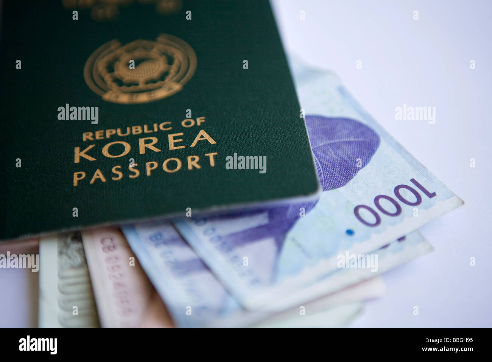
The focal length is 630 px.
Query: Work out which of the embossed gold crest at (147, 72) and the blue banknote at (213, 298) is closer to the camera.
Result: the blue banknote
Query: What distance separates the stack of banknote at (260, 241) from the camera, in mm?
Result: approximately 164 millimetres
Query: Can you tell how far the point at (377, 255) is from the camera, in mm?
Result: approximately 164 millimetres
